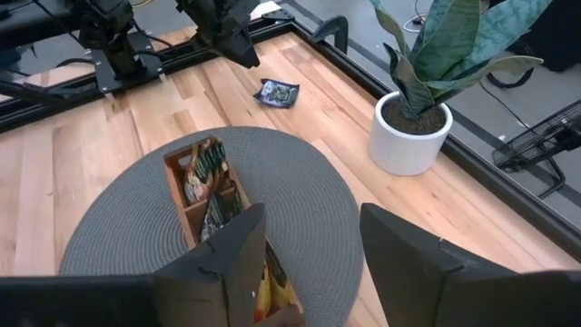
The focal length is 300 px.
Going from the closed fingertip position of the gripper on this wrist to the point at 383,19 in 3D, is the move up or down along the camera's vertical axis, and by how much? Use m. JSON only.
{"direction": "up", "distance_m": 0.160}

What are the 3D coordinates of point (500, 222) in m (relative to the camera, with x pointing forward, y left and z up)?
(0.352, -0.257, -0.068)

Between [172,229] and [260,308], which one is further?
[172,229]

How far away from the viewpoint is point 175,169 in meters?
0.384

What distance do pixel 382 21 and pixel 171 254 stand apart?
350 mm

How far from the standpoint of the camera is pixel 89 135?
50.8 cm

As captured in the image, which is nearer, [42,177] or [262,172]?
[262,172]

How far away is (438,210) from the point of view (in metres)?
0.369

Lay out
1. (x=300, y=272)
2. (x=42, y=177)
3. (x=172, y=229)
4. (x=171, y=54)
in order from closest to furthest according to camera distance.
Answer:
(x=300, y=272), (x=172, y=229), (x=42, y=177), (x=171, y=54)

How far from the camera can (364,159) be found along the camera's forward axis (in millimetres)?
429

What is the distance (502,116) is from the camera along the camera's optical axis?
1634 millimetres

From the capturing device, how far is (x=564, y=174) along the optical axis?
136.1cm

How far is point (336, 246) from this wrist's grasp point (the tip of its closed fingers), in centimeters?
25.3

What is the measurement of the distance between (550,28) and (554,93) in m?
0.397

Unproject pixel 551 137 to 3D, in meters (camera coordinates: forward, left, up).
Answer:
(1.156, -1.047, 0.112)

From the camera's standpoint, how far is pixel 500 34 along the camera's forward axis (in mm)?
282

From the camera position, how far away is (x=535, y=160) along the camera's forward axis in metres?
1.098

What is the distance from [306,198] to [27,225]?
38.4 cm

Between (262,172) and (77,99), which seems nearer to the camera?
(262,172)

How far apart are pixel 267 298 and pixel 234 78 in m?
0.451

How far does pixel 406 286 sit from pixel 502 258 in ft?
1.097

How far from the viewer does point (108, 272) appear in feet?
1.141

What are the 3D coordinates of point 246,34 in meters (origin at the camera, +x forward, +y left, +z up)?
(0.468, 0.066, 0.210)

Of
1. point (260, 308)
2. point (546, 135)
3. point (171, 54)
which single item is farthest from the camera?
point (546, 135)

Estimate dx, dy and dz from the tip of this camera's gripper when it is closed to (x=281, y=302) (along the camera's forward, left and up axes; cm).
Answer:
(13.9, 1.6, -9.7)

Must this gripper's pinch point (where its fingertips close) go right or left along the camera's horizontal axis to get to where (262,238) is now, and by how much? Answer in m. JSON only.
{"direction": "left", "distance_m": 0.018}

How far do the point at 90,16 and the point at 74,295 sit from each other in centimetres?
58.4
